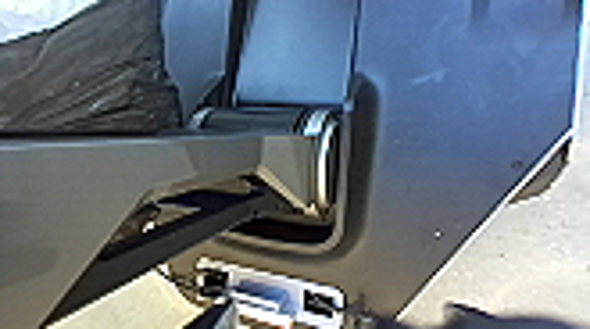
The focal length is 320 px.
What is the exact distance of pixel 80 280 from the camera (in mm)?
147

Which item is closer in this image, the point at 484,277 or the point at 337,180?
the point at 337,180

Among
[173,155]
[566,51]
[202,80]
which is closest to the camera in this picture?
[173,155]

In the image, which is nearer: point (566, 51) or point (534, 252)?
point (566, 51)

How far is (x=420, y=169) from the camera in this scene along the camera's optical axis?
1.219 feet

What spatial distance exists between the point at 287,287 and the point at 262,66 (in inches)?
12.61

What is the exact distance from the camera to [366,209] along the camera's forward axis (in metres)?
0.382

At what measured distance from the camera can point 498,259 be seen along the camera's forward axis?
1.985 feet

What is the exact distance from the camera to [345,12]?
428 mm

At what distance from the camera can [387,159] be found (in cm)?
37.7

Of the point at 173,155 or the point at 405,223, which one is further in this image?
the point at 405,223

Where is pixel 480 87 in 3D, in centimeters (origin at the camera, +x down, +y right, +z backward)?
(-8.3, 20.1, -34.9)

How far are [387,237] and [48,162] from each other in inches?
13.30

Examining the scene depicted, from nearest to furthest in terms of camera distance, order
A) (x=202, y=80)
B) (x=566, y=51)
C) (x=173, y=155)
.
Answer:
(x=173, y=155), (x=566, y=51), (x=202, y=80)

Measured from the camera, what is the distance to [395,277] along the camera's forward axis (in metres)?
0.378

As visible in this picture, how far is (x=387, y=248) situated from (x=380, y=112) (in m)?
0.160

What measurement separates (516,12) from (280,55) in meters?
0.289

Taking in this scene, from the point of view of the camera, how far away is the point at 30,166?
12.1 centimetres

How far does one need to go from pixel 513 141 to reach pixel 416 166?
9.8cm

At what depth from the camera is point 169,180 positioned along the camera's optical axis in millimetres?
175

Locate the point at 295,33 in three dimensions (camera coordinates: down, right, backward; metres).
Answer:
(-0.190, 0.000, -0.469)

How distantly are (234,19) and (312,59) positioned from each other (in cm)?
14.2

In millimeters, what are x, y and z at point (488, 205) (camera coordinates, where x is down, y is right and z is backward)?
(44, 204, -341)
